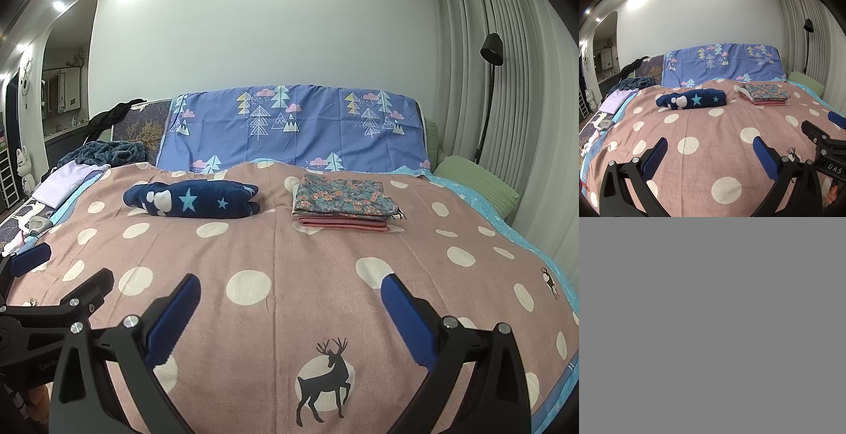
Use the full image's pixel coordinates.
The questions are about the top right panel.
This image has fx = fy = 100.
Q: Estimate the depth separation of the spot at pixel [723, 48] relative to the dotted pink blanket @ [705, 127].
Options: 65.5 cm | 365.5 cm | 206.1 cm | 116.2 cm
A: 65.5 cm
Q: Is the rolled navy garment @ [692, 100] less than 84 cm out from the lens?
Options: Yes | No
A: Yes
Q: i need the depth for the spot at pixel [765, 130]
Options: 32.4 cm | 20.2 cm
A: 32.4 cm
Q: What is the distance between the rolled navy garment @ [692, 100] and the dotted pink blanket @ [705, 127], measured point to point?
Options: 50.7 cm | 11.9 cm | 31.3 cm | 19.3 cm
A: 19.3 cm
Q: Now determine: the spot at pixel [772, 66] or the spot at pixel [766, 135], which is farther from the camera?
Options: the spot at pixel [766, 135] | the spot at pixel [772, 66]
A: the spot at pixel [772, 66]
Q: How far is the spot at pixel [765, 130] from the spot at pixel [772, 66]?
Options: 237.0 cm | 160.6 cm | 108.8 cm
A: 108.8 cm
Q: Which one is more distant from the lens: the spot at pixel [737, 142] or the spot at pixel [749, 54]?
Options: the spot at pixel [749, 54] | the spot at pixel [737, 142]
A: the spot at pixel [749, 54]
